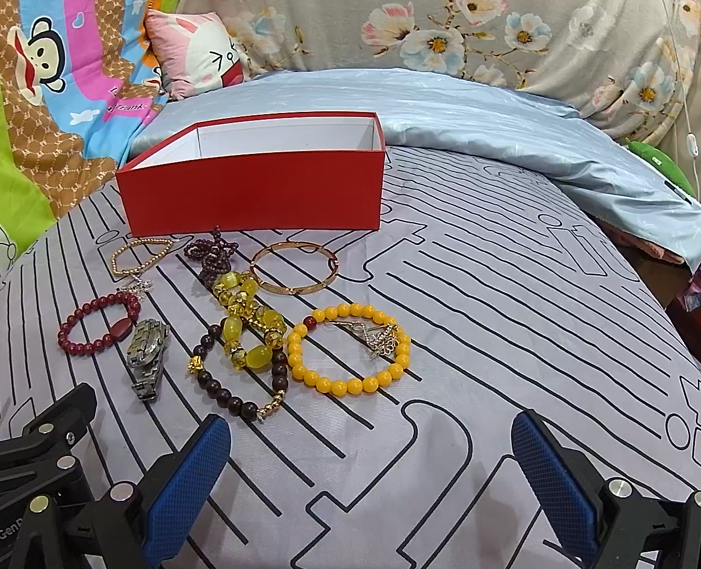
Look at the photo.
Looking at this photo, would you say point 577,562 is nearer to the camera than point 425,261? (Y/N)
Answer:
Y
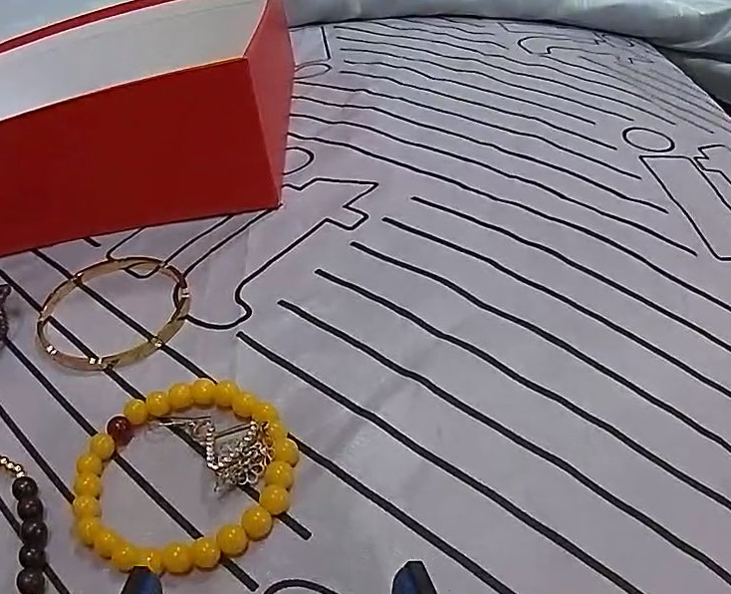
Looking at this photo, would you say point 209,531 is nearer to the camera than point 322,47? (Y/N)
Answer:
Y
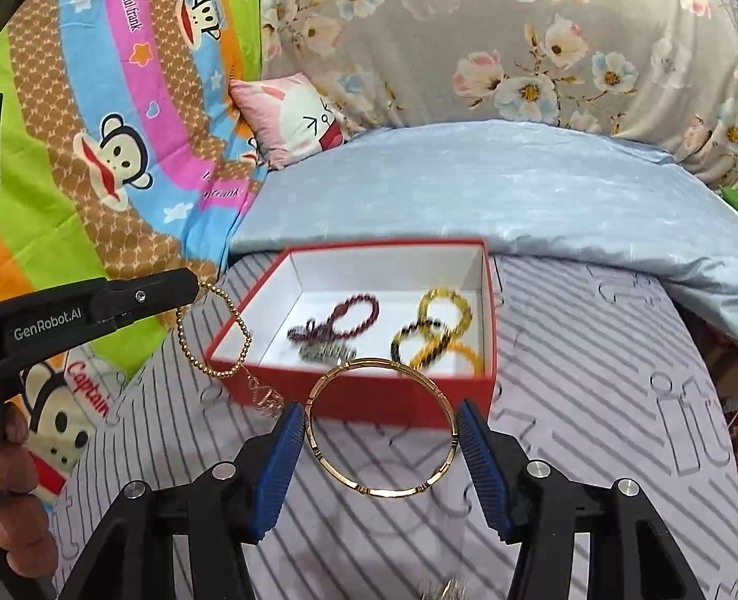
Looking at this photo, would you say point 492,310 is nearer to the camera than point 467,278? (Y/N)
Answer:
Y
